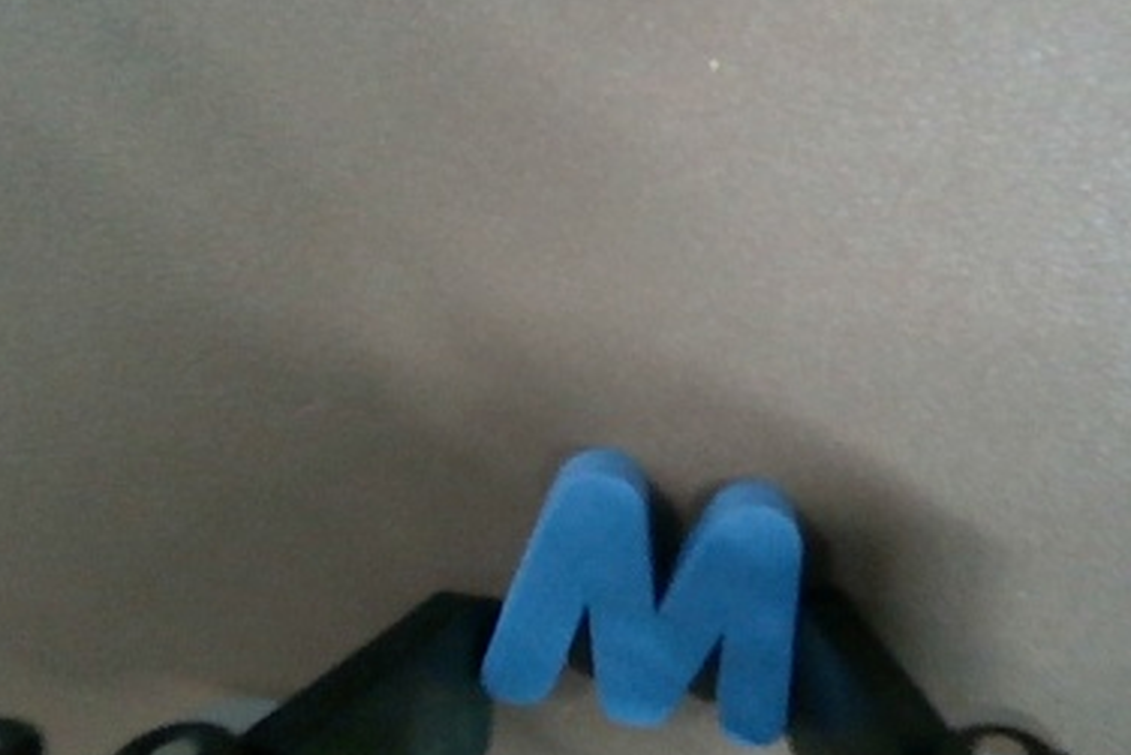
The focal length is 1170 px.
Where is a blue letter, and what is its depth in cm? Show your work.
Position in the image: (588, 560)
Opposite edges: (519, 569), (794, 619)
Apparent size = sqrt((794 - 519)**2 + (619 - 569)**2) = 280 px
Actual size ~ 3.2 cm
Distance = focal length * actual size / apparent size = 1170 * 3.2 / 280 = 13.4 cm
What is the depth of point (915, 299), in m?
0.14
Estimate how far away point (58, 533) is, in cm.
14.2
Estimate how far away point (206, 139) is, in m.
0.14
